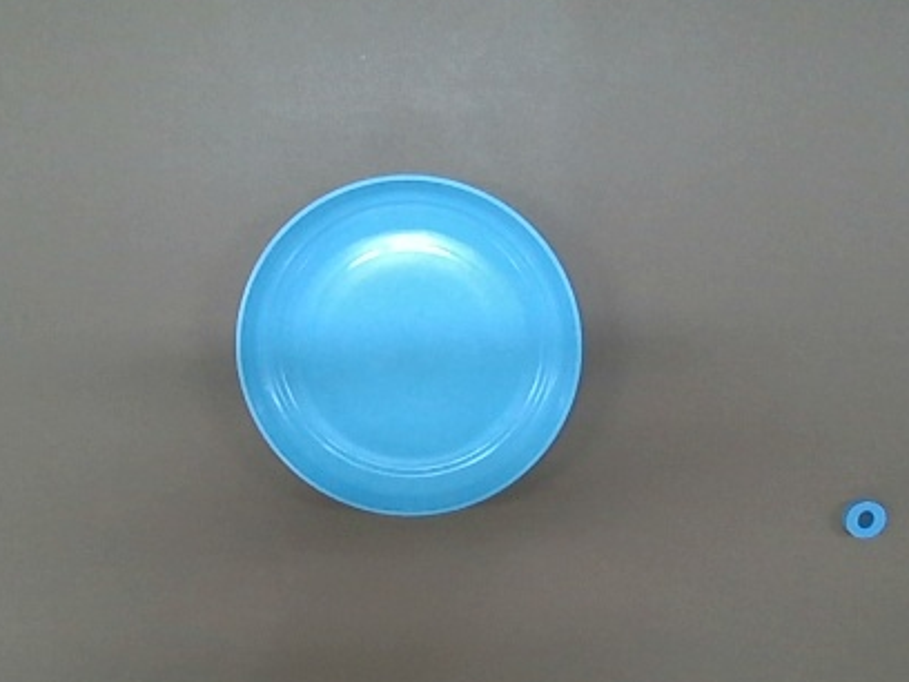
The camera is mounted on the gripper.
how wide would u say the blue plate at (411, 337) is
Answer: 19.7 centimetres.
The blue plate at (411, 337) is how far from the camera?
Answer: 51.3 centimetres.
